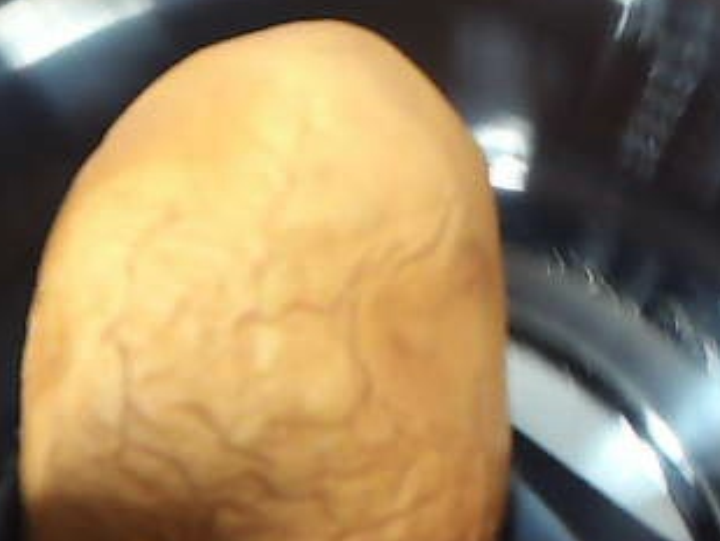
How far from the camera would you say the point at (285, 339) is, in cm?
Its depth is about 8.8 cm.
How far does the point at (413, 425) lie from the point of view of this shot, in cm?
It's about 9.2 cm away.
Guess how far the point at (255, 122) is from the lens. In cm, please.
About 9.6 cm from the camera.
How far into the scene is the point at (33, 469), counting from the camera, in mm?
95 mm from the camera.
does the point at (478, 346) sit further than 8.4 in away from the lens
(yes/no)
no
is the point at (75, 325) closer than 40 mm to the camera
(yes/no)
no
